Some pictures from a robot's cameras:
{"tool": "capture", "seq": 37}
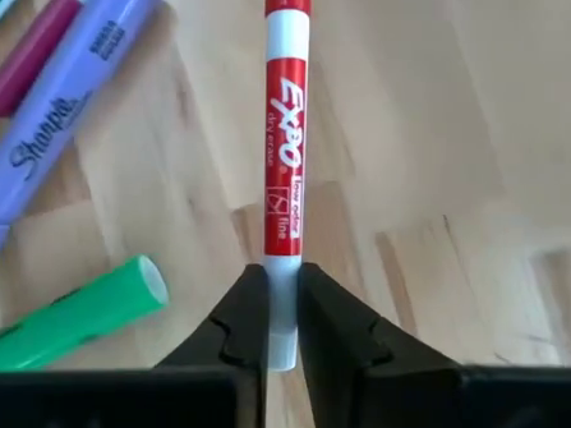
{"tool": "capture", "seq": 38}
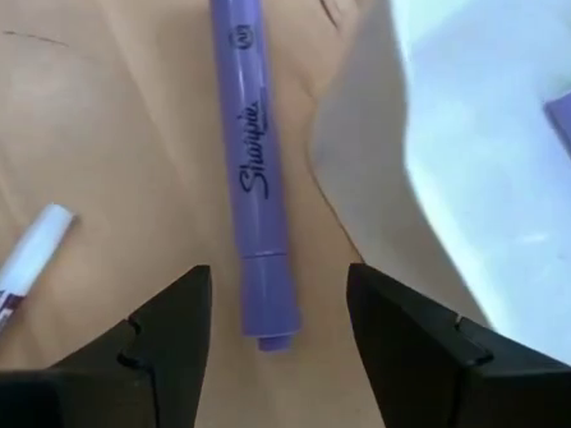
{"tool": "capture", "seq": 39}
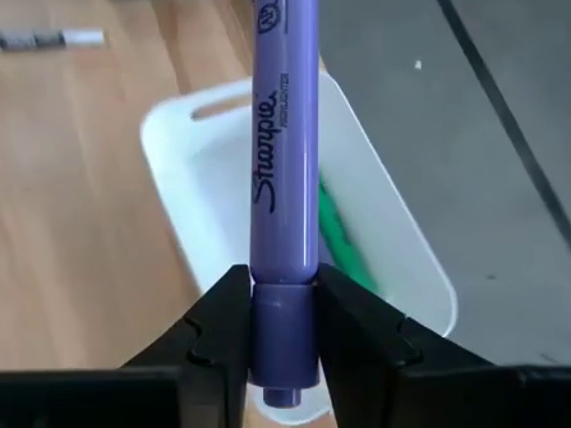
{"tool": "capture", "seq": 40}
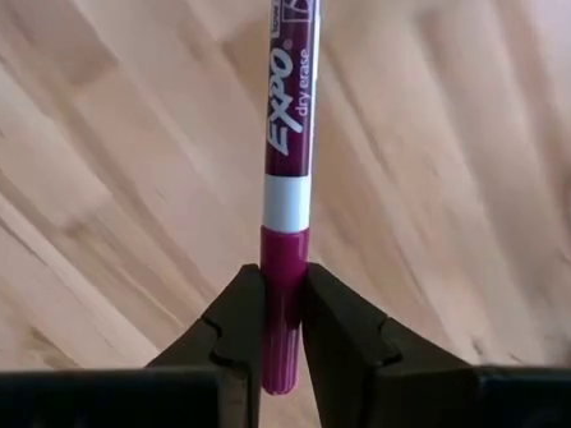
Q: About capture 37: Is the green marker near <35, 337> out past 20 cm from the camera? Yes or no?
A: no
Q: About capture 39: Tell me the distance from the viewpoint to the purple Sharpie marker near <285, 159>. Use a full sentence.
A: The depth at the purple Sharpie marker near <285, 159> is 10.2 cm.
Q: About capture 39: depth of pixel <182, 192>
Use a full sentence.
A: As far as I can tell, pixel <182, 192> is 30.9 cm from the camera.
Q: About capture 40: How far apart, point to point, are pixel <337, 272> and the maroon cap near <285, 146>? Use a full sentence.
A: In the real scene, pixel <337, 272> and the maroon cap near <285, 146> are separated by 19.1 cm, point to point.
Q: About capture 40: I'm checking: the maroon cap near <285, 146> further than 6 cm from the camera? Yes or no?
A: yes
